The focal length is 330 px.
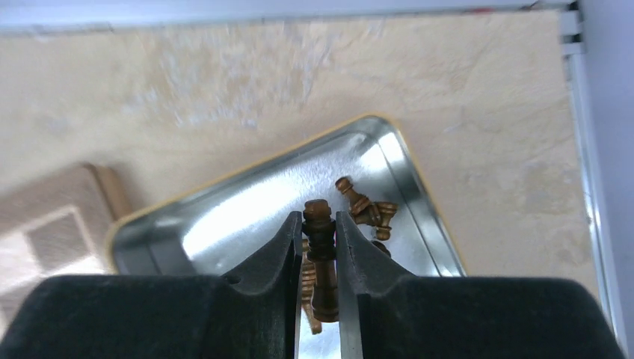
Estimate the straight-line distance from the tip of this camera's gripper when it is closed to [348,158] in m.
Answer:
0.10

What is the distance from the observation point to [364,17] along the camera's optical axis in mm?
256

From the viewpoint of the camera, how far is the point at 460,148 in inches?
10.02

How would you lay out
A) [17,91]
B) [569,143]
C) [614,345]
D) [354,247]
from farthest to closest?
1. [569,143]
2. [17,91]
3. [354,247]
4. [614,345]

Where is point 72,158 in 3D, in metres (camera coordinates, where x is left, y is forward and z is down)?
(0.180, 0.230, -0.019)

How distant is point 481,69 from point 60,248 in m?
0.33

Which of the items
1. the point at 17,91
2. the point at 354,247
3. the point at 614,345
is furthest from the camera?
the point at 17,91

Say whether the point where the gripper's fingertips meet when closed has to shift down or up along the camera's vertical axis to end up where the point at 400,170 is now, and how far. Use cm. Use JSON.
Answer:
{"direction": "up", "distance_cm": 2.6}

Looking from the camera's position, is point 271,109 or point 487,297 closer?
point 487,297

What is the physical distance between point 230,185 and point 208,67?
3.59 inches

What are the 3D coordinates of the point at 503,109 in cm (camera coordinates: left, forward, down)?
(-14.6, 26.0, -6.1)

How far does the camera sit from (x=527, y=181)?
25.7 cm

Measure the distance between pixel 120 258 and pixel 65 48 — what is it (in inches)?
6.65

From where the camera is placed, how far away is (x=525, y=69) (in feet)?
0.87

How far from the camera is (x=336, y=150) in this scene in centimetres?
24.2

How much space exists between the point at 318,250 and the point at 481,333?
0.11 m

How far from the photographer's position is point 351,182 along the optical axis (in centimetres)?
24.1

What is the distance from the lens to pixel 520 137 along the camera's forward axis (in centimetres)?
25.9

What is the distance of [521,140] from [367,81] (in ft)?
0.44

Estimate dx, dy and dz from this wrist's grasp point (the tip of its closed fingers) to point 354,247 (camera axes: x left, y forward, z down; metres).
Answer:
(-0.011, -0.051, 0.004)

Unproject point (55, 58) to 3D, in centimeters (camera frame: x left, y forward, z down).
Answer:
(19.5, 23.4, -9.2)

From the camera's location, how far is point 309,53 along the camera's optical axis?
25.0cm

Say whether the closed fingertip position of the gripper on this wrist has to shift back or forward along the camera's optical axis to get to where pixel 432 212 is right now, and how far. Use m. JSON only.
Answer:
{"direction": "forward", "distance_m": 0.049}

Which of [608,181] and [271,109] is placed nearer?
[271,109]

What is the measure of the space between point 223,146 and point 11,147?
0.484ft

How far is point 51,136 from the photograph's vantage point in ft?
0.75

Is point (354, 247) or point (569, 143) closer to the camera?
point (354, 247)
